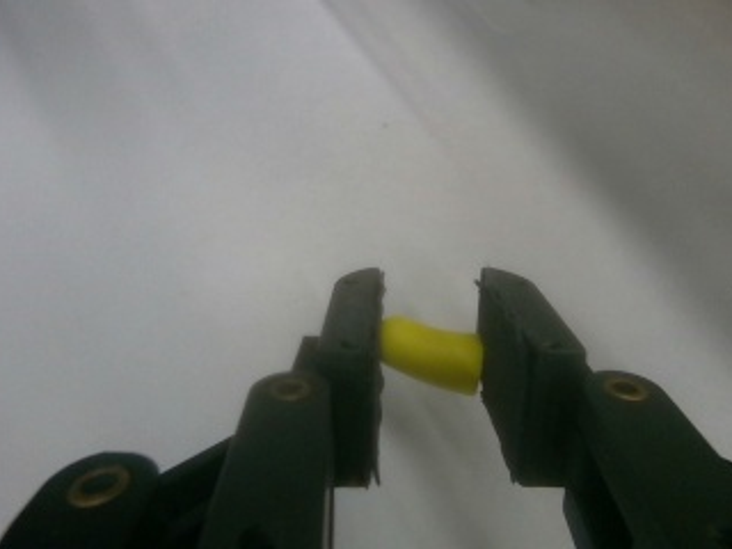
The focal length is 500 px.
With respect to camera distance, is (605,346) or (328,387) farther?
(605,346)

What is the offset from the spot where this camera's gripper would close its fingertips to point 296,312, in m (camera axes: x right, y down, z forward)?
(-0.032, 0.002, 0.025)

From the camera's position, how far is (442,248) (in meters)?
0.142

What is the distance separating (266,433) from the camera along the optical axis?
0.061 m

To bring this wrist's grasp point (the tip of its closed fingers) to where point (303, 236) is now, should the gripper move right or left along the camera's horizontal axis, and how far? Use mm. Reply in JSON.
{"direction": "left", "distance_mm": 31}

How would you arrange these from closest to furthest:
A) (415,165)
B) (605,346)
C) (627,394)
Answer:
(627,394) < (605,346) < (415,165)

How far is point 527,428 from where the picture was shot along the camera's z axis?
0.072 m

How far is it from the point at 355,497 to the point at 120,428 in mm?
63

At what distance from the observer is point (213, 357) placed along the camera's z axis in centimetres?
13.4

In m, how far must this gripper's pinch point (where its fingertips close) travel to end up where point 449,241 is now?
0.037

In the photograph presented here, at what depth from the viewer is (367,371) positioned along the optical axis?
0.242 ft

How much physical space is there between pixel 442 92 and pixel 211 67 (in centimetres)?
7.7

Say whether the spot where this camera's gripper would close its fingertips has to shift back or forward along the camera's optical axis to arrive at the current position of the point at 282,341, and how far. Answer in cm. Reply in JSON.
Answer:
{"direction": "forward", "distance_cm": 2.3}

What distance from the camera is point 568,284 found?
0.137 m

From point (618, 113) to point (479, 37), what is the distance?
0.172 feet

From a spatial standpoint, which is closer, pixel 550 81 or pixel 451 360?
pixel 451 360

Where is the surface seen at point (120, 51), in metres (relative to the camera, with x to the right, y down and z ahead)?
(-0.083, -0.075, 0.169)

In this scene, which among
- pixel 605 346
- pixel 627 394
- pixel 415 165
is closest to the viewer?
pixel 627 394

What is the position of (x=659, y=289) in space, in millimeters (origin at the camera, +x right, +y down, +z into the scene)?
(82, 4, 135)

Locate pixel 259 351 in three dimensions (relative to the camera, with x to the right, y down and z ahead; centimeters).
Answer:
(-2.8, 2.0, 13.4)

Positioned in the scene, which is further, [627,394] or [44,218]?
[44,218]

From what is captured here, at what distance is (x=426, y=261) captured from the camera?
0.141m

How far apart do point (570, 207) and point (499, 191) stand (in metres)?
0.021

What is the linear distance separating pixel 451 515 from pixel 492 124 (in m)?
0.113

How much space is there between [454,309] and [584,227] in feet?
0.152

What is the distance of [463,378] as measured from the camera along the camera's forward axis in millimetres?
86

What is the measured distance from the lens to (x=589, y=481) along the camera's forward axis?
65 mm
